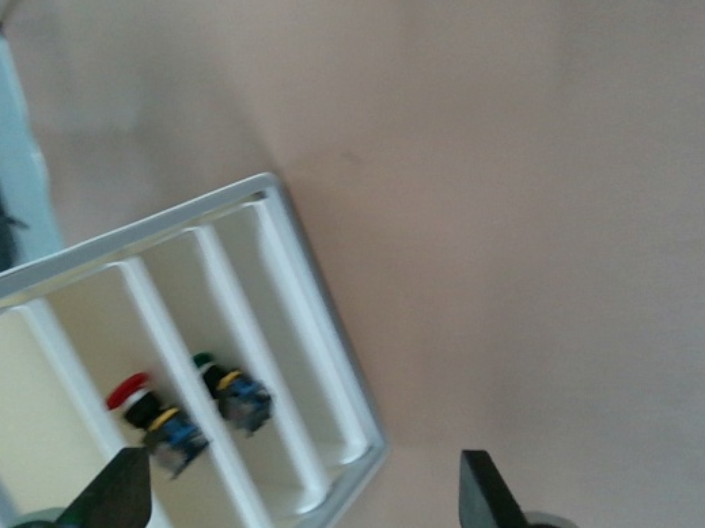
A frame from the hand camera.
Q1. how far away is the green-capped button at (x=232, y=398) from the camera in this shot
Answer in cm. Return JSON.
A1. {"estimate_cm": 41.7}

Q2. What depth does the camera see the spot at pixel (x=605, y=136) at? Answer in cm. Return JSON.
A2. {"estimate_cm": 30.5}

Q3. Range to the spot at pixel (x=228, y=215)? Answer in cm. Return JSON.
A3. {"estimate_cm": 42.6}

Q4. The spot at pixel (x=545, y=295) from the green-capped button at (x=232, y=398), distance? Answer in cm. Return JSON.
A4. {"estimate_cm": 25.0}

